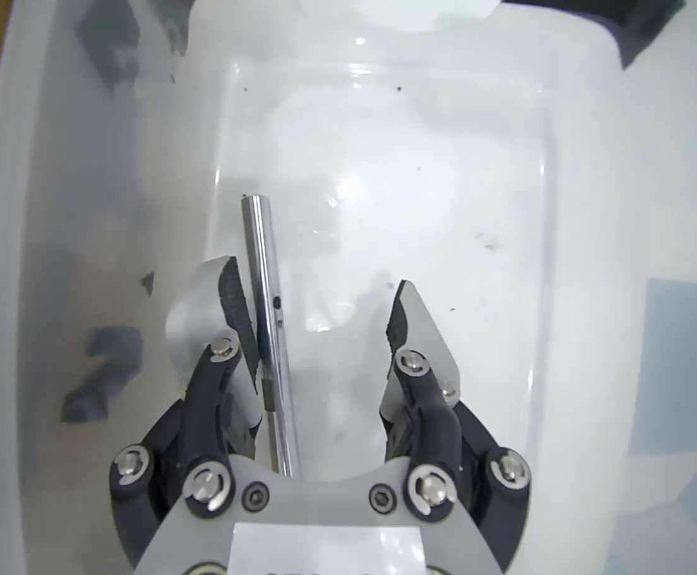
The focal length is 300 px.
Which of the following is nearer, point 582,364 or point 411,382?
point 411,382

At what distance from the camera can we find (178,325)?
8.8cm

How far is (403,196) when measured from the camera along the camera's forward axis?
0.510 ft

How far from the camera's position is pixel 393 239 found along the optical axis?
0.15 meters

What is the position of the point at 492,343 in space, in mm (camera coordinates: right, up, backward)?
(73, -29, -161)

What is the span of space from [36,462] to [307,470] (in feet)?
0.38

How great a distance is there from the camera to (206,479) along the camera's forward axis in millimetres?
57

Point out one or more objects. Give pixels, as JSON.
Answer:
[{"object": "clear tray", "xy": [4, 214]}]

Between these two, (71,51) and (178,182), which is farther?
(178,182)

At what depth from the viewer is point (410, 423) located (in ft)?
0.26

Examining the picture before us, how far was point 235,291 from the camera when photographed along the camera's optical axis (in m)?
0.10

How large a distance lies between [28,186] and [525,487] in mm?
132

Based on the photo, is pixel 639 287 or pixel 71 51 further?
pixel 639 287

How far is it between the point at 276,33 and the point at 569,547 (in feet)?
1.05

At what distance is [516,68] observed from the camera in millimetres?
164

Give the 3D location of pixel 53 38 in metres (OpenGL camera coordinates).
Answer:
(-0.068, 0.059, -0.056)

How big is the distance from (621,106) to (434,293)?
15.4 centimetres

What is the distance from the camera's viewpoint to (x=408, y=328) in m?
0.10
